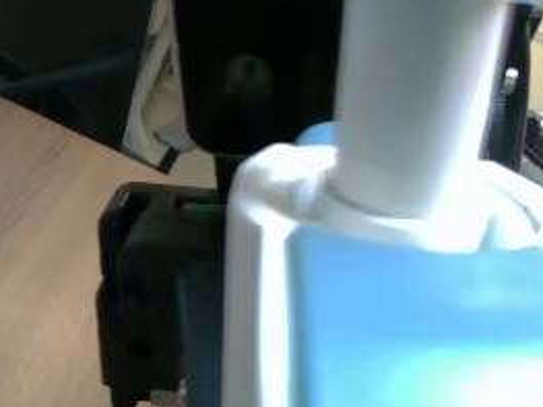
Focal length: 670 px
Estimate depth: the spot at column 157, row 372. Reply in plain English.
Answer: The depth is 17.2 cm.
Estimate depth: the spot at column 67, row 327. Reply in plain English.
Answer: The depth is 61.6 cm.
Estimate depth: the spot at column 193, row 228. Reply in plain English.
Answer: The depth is 15.7 cm.
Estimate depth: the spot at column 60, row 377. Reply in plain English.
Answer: The depth is 56.5 cm.
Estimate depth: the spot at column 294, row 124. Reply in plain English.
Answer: The depth is 13.9 cm.
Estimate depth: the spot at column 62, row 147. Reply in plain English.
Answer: The depth is 88.6 cm.
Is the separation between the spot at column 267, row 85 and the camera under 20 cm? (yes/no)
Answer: Yes.
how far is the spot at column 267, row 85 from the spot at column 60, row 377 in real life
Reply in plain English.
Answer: Roughly 49.5 cm.
